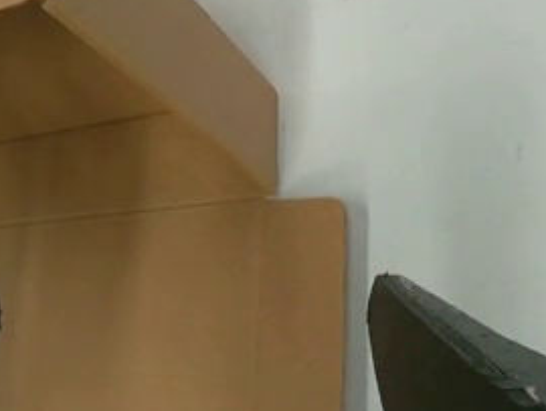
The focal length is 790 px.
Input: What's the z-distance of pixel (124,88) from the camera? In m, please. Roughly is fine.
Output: 0.42
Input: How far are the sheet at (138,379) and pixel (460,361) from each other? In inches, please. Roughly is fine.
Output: 13
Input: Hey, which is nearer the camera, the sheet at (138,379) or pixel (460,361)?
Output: pixel (460,361)
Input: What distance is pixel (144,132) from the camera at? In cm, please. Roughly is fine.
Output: 45
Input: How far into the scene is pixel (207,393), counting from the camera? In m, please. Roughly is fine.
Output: 0.38
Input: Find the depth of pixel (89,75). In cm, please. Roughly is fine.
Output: 41
